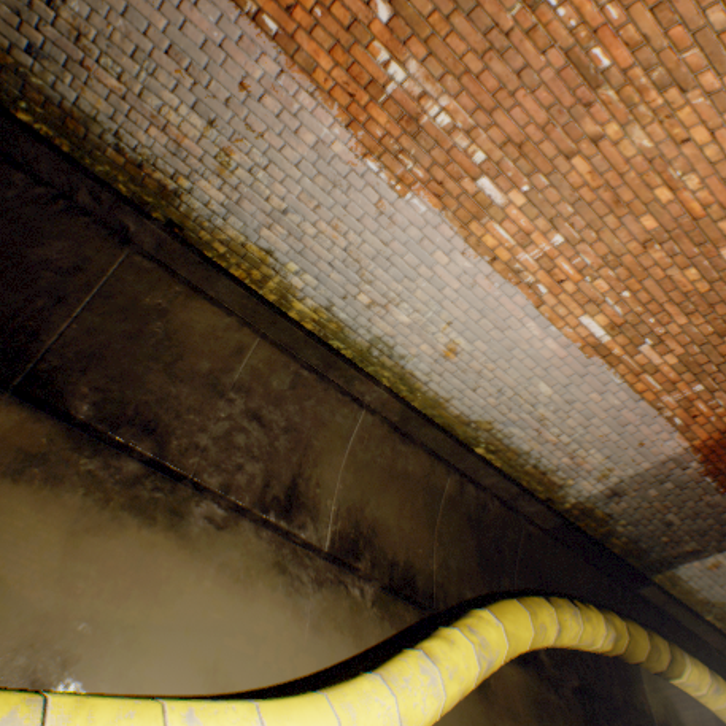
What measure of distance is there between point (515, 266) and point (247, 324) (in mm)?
2311

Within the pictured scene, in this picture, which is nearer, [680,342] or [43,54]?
[43,54]

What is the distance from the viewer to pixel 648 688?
6597 millimetres

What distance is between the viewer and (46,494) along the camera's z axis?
3.08m

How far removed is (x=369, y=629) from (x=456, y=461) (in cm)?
193

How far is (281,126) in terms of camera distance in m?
3.41

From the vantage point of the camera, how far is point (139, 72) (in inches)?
127

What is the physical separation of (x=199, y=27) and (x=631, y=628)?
22.7 ft

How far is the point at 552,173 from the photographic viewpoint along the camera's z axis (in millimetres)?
3466

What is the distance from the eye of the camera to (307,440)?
14.9 ft

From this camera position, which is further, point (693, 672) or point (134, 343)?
point (693, 672)

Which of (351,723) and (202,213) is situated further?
(202,213)

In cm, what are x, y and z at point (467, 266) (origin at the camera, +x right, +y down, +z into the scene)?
(85, -80, 407)

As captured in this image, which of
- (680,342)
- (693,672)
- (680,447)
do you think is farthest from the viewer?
(693,672)

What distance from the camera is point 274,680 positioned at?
137 inches

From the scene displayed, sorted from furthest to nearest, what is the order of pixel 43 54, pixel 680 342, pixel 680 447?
1. pixel 680 447
2. pixel 680 342
3. pixel 43 54

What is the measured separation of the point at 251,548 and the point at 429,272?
2.51 metres

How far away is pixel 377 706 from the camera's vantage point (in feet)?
9.95

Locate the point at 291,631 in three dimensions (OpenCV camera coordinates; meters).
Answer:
(-0.50, 1.84, 3.75)

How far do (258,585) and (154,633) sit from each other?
31.0 inches

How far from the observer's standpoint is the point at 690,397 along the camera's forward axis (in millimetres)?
4859

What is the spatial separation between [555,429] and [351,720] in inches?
133

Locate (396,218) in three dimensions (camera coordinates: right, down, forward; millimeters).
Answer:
(257, -1130, 3830)
